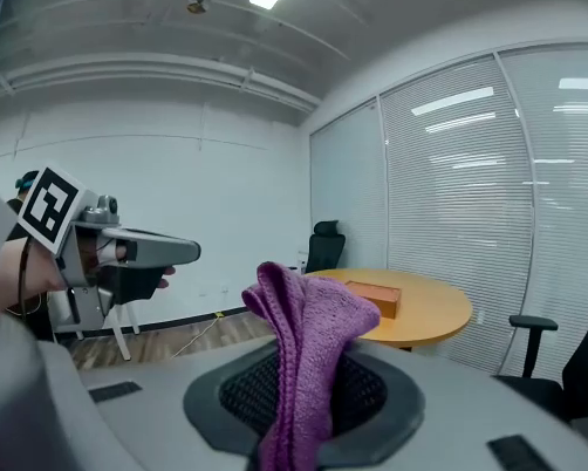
**Question:** Please give distance of the point at (417, 196) from the point at (419, 289). Report lengths in m.
**Answer:** 0.81 m

**Question:** Please give distance of the point at (227, 240) from the point at (382, 190). Report lengths in m.
**Answer:** 1.84 m

**Question:** Please give distance of the point at (360, 134) from the point at (239, 244). Report lengths in m.
**Answer:** 1.91 m

**Question:** depth of the point at (419, 289)
Report lengths in m.
**Answer:** 0.82 m

**Question:** Camera distance of the point at (417, 196), in m?
**Answer:** 1.23 m

